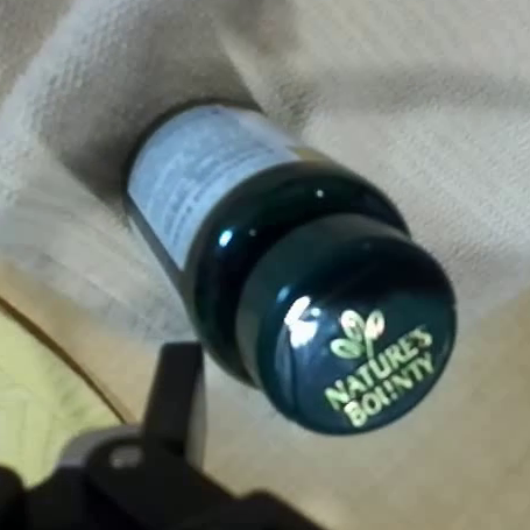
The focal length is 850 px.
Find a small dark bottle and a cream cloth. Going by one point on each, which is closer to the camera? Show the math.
Small dark bottle: pixel (315, 291), depth ≈ 14.8 cm
Cream cloth: pixel (486, 26), depth ≈ 24.9 cm
Comparison: 14.8 < 24.9
Closer: small dark bottle
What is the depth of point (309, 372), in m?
0.151
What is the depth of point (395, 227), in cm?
17.3
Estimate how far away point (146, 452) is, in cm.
11.6
